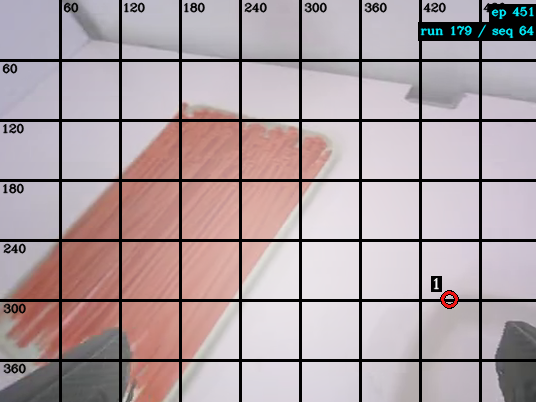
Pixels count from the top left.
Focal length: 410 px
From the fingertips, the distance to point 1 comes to 27.6 centimeters.
